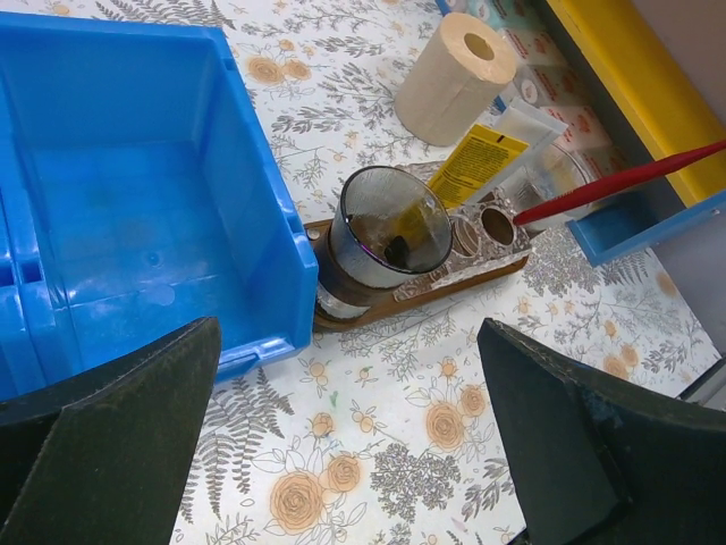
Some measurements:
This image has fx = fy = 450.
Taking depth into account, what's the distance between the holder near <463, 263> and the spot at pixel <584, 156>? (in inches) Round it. 13 inches
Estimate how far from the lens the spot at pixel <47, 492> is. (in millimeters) 67 millimeters
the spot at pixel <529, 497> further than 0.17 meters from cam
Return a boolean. False
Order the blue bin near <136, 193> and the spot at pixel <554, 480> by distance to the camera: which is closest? The spot at pixel <554, 480>
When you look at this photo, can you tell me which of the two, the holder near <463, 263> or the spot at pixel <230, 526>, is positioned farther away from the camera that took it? The holder near <463, 263>
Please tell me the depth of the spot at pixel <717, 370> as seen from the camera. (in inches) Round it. 24 inches
